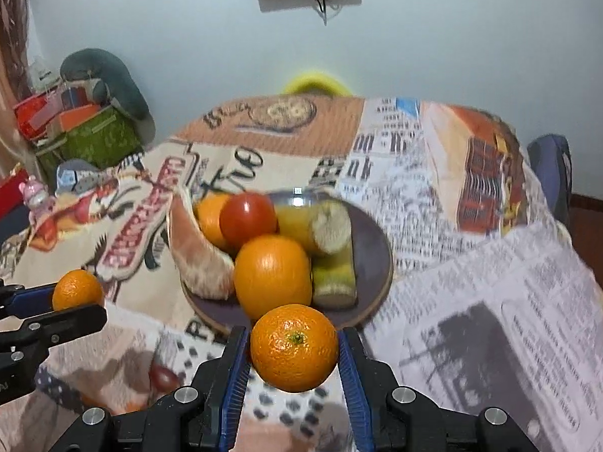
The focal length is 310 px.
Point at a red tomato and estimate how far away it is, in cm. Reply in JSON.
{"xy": [248, 217], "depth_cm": 23.6}
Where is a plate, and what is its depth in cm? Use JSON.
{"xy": [371, 247], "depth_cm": 28.4}
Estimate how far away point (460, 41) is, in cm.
87.1
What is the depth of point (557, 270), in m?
0.237
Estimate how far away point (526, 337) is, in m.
0.202
